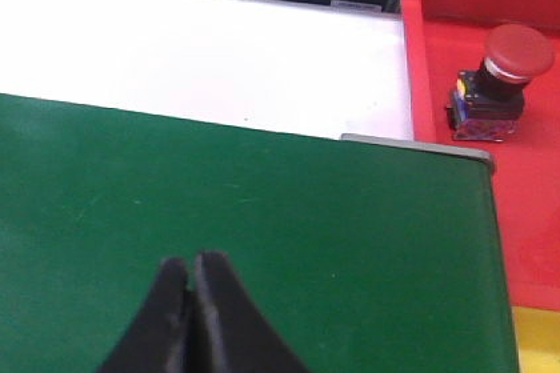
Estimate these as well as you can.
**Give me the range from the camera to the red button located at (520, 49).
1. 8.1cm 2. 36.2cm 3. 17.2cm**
2

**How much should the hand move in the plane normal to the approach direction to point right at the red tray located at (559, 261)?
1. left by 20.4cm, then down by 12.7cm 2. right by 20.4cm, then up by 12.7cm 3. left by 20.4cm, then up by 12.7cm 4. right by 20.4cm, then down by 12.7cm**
4

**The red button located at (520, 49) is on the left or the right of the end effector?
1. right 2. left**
1

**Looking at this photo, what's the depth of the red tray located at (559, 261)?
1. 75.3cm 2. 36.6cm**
2

